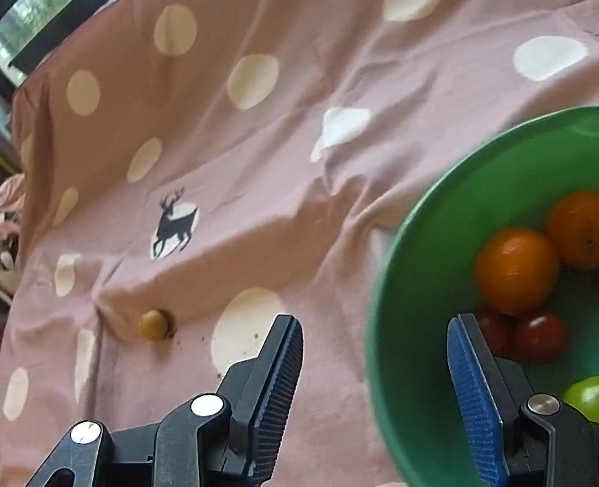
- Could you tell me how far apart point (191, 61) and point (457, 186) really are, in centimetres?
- Close to 44.6 centimetres.
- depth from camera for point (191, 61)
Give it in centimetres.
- Roughly 51.1 centimetres.
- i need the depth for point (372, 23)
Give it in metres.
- Somewhere near 0.402 metres.
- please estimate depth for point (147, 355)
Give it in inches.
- That's 13.4 inches.
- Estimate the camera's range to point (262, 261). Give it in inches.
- Close to 12.1 inches.
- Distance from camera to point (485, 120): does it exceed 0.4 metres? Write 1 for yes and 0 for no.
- 0
